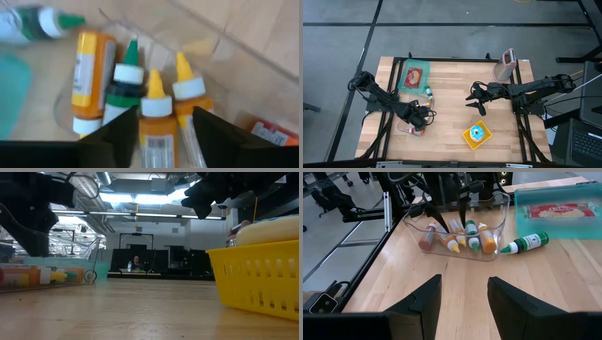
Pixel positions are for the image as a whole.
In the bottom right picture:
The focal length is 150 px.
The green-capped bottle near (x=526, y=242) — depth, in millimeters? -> Approx. 362mm
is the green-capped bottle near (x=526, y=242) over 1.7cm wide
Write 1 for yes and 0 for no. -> 1
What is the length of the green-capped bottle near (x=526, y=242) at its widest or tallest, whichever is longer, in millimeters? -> Approx. 122mm
